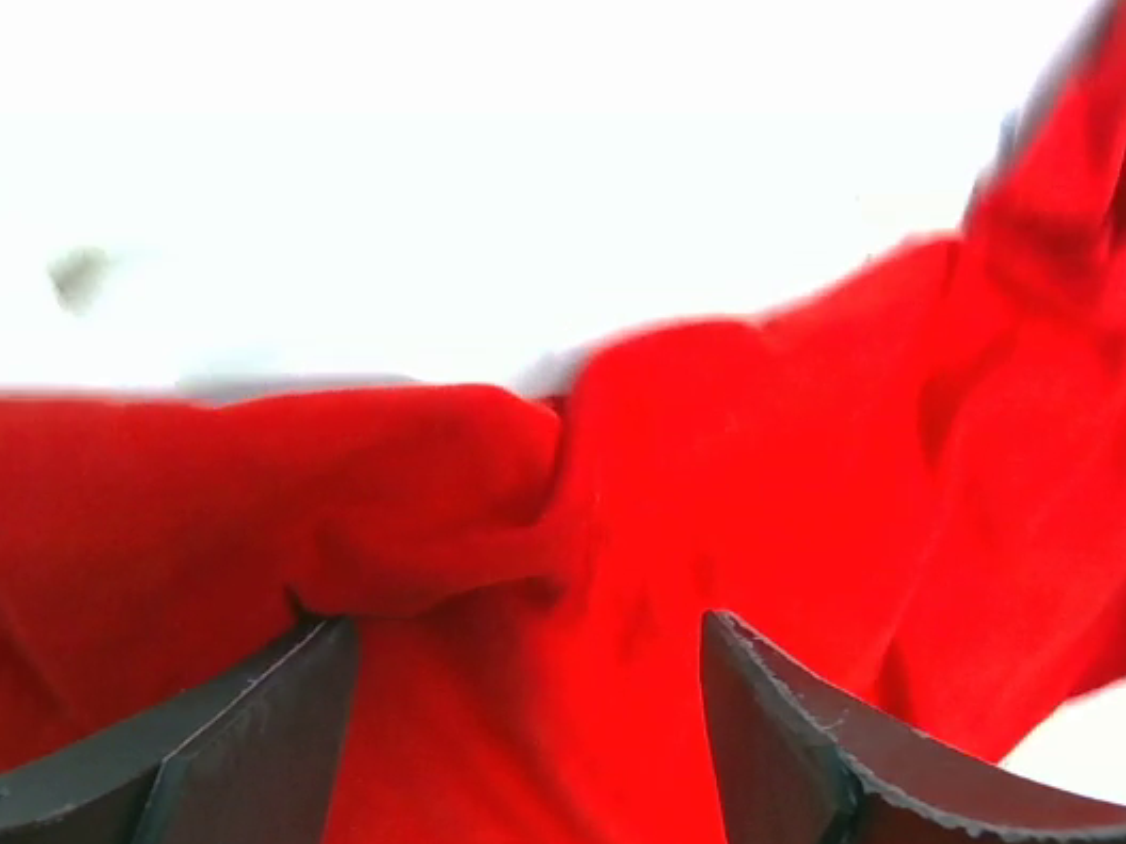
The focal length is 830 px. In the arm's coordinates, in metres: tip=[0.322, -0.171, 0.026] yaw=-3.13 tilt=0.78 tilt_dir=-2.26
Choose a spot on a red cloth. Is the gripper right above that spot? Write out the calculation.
Red cloth: at (950, 474)
Where the gripper would land: (501, 612)
Offset right in the picture ≈ 0.141 m
Offset up in the picture ≈ 0.007 m
Picture right, in the arm's axes = (cos(yaw), sin(yaw)) = (cos(-3.13), sin(-3.13)) = (-1.000, -0.012)
Picture up, in the arm's axes = (-sin(yaw), cos(yaw)) = (0.012, -1.000)
Move = offset right * picture right + offset up * picture up = 0.141 * (-1.000, -0.012) + 0.007 * (0.012, -1.000) = (-0.141, -0.009) m
Target = tip + move = (0.322, -0.171) + (-0.141, -0.009) = (0.181, -0.180) m
Distance to move = sqrt((-0.141)^2 + (-0.009)^2) = 0.141 m
Lined up (within 0.02 m)? 0.141 >= 0.02, so no
